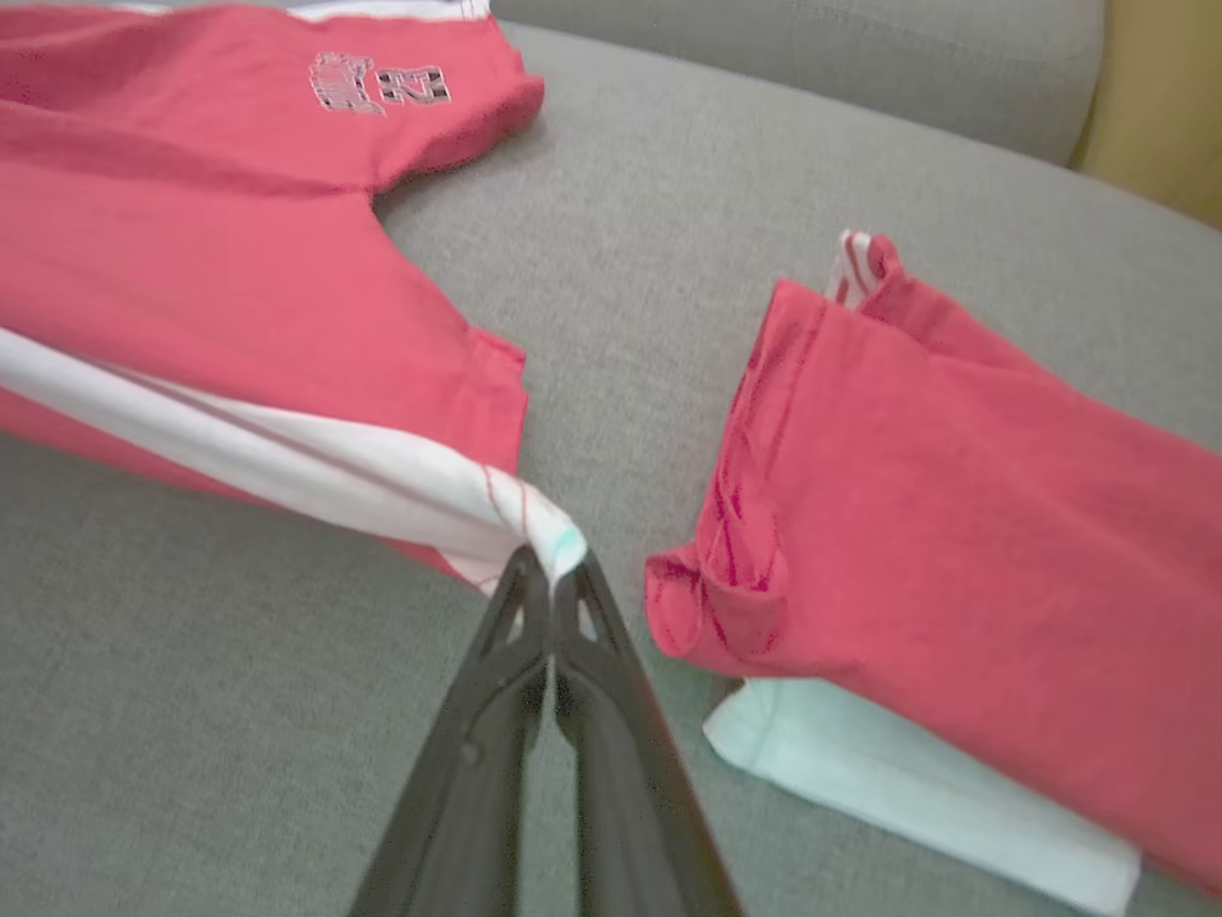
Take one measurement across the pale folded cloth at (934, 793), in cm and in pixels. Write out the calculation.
Physical size ≈ 13.7 cm
Endpoints: (724, 699), (1135, 883)
Apparent size = √((1135 − 724)² + (883 − 699)²) = 450 px
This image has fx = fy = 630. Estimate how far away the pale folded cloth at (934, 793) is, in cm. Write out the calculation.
Distance from the camera = focal length × physical size ÷ apparent size = 630 × 13.7 ÷ 450 = 19.2 cm
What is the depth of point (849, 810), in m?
0.188
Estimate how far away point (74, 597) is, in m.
0.213
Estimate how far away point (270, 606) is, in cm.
21.2
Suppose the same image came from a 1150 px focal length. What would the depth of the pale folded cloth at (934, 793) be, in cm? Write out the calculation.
Distance from the camera = focal length × physical size ÷ apparent size = 1150 × 13.7 ÷ 450 = 35.0 cm
